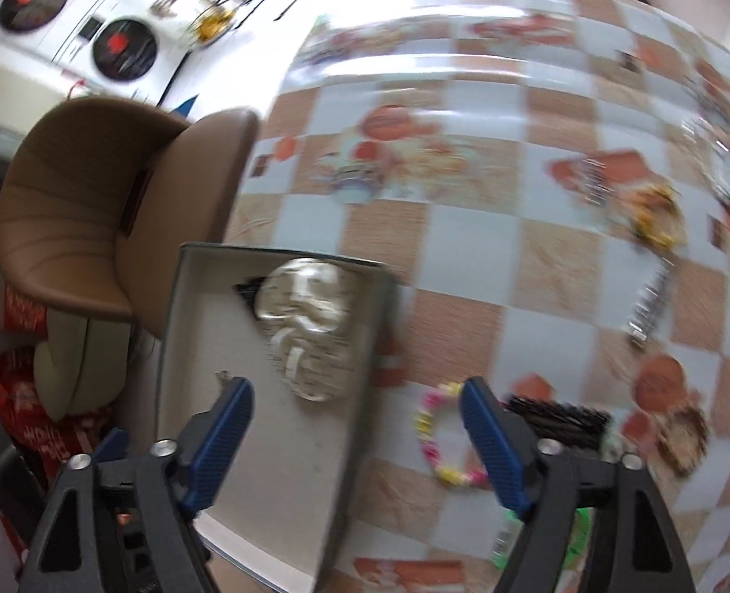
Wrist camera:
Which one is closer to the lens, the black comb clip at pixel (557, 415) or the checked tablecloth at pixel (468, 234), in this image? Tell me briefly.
Looks like the black comb clip.
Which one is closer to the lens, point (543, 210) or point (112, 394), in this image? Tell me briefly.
Looks like point (543, 210).
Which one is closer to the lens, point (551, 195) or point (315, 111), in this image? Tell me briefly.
Looks like point (551, 195).
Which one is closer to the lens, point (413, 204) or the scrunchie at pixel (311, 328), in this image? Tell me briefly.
Looks like the scrunchie at pixel (311, 328).
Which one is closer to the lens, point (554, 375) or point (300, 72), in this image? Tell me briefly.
Looks like point (554, 375).
